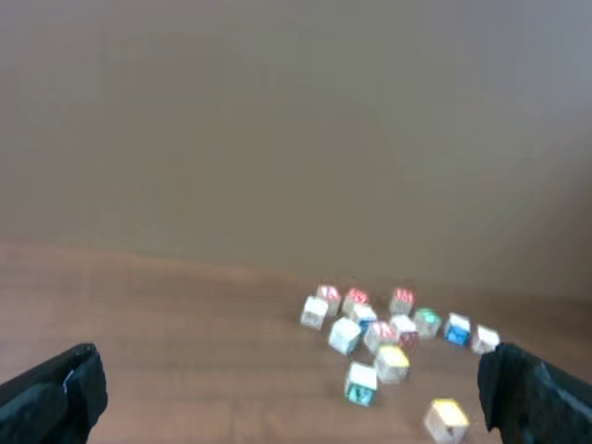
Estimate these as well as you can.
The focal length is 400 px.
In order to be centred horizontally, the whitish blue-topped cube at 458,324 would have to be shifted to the left.
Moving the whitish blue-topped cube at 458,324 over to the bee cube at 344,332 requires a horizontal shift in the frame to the left.
